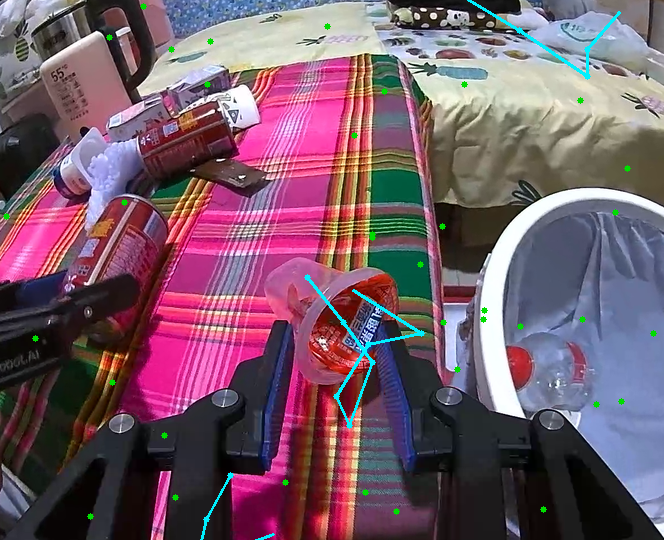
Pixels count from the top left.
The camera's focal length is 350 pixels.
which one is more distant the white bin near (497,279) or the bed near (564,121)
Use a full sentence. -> From the camera's viewpoint, the farther of the white bin near (497,279) and the bed near (564,121) is the bed.
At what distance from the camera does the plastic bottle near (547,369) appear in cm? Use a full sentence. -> The distance between the lens and the plastic bottle near (547,369) is 20.3 cm.
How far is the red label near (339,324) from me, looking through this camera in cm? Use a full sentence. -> Measured from the camera, the red label near (339,324) is 12.1 cm away.
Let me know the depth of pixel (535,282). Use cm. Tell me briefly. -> Pixel (535,282) is at a depth of 24.1 cm.
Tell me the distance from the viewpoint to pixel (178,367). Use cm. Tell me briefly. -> The depth of pixel (178,367) is 16.9 cm.
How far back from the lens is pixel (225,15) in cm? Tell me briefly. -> The distance from the camera to pixel (225,15) is 114.9 cm.
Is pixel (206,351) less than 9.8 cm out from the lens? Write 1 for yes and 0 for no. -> 0
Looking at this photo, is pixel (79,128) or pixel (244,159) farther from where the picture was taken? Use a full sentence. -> Between pixel (244,159) and pixel (79,128), the one that lies farther from the camera is pixel (79,128).
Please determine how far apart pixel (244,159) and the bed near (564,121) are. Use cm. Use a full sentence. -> The distance of pixel (244,159) from the bed near (564,121) is about 52.8 cm.
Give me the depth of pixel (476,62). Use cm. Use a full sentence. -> From where the picture was taken, pixel (476,62) is about 59.4 cm away.
